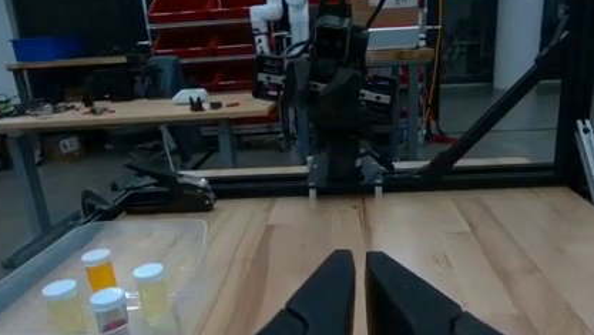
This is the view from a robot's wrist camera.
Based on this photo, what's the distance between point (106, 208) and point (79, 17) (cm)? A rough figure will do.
450 cm
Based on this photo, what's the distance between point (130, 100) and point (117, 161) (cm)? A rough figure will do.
228 cm
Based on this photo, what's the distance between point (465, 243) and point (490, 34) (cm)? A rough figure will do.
489 cm
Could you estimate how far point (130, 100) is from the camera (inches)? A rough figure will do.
120 in
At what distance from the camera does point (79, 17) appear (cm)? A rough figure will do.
462 cm
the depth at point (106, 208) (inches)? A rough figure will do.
30 in
